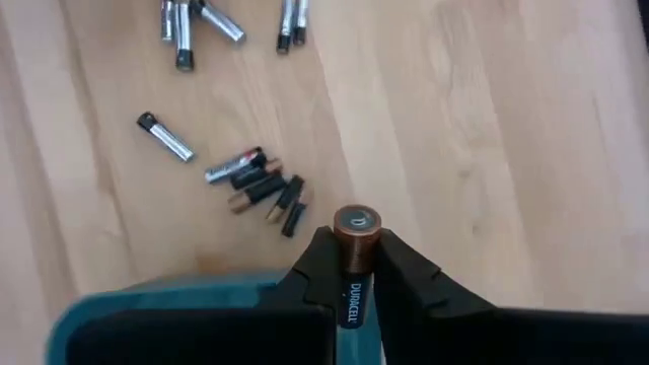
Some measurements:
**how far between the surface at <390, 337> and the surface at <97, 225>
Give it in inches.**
approx. 10.5 in

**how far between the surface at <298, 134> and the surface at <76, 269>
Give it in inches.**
approx. 8.2 in

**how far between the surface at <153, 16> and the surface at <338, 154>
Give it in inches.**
approx. 7.4 in

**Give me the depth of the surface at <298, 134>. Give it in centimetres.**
approx. 27.3 cm

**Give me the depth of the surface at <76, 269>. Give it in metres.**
approx. 0.259 m

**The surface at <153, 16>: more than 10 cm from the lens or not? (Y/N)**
Y

